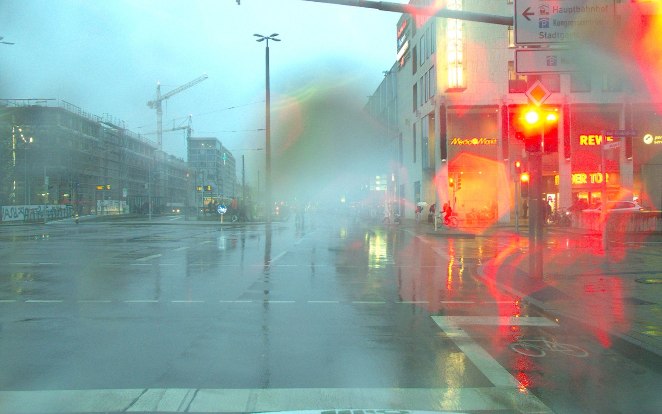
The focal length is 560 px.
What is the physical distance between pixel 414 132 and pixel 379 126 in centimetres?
399

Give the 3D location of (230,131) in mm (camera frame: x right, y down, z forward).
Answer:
(-7595, -4872, 39725)

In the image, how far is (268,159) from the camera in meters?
46.3

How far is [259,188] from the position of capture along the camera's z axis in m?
40.3

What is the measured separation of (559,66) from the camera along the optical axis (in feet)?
36.7

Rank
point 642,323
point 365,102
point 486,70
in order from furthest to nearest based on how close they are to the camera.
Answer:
point 365,102 > point 486,70 > point 642,323

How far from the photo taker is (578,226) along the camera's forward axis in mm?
27762

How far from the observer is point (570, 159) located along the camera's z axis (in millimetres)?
45593

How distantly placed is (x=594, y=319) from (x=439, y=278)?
39.4 meters

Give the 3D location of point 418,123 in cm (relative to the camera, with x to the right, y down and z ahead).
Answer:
(779, -726, 5295)

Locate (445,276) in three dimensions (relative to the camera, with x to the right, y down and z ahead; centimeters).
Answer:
(901, 571, 4578)

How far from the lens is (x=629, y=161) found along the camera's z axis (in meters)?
46.0

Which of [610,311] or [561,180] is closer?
[610,311]

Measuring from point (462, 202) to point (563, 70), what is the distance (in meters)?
41.5

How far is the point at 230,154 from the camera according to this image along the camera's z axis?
3989 centimetres

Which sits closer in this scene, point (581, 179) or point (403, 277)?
point (581, 179)

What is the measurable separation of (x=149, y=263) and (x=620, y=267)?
10.5 m

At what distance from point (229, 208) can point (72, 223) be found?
481 inches

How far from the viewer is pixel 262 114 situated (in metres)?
40.0

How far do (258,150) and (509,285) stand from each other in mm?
31306

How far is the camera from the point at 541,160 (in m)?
49.4

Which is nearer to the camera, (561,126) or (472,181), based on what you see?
(561,126)

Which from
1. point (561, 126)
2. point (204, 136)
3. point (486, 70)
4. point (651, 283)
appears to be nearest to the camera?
point (651, 283)
